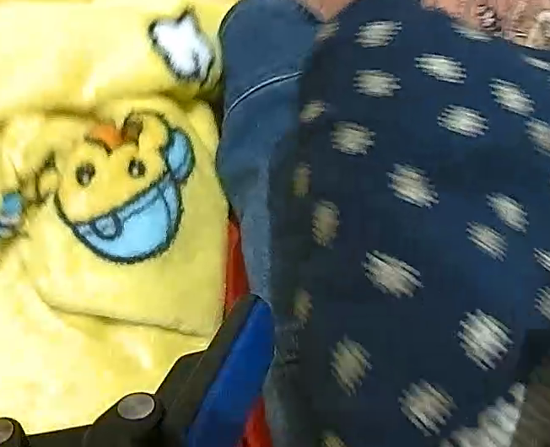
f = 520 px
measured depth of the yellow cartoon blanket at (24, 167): 23.3 centimetres
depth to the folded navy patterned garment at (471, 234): 13.1 centimetres
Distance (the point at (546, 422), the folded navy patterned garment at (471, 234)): 5.4 centimetres
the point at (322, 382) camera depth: 13.5 centimetres
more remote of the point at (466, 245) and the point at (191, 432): the point at (466, 245)
